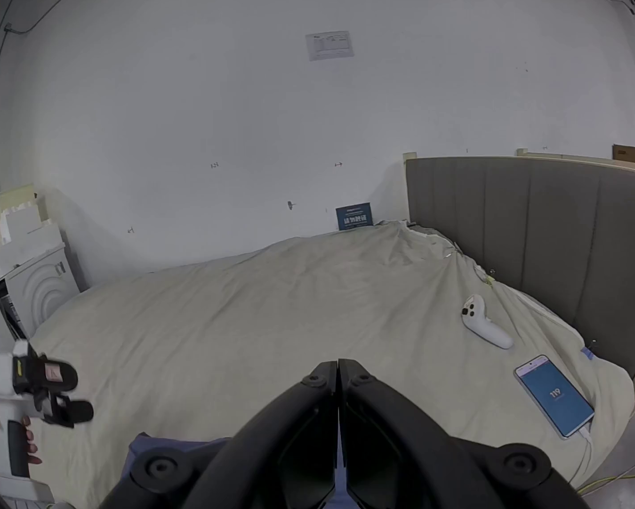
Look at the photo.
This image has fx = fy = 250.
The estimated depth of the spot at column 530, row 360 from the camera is 292mm.
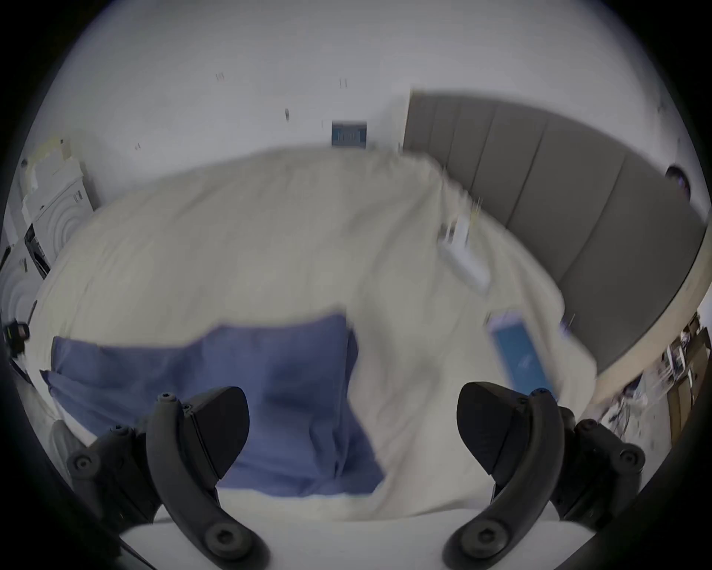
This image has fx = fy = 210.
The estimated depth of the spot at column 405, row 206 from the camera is 495mm.
